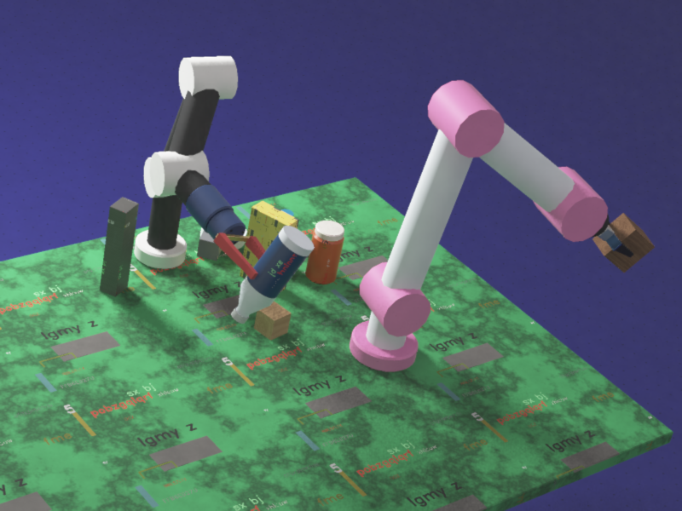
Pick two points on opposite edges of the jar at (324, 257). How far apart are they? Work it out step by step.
Actual span ≈ 13.5 cm
Edge pixels: (319, 284), (331, 221)
Apparent span = √((331 − 319)² + (284 − 221)²) = 64 px
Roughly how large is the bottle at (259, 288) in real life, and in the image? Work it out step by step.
Actual span ≈ 20.2 cm
Edge pixels: (236, 320), (302, 233)
Apparent span = √((302 − 236)² + (320 − 233)²) = 109 px
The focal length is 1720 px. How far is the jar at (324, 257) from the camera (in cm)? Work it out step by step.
Distance = focal length × actual span ÷ apparent span = 1720 × 13.5 ÷ 64 = 362.8 cm
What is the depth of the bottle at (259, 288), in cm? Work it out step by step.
Distance = focal length × actual span ÷ apparent span = 1720 × 20.2 ÷ 109 = 318.8 cm
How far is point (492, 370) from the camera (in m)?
3.45
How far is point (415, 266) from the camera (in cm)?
328.5
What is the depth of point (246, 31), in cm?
624.9
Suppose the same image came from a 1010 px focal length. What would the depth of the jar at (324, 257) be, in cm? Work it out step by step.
Distance = focal length × actual span ÷ apparent span = 1010 × 13.5 ÷ 64 = 213.0 cm
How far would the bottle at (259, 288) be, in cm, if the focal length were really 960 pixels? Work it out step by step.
Distance = focal length × actual span ÷ apparent span = 960 × 20.2 ÷ 109 = 177.9 cm
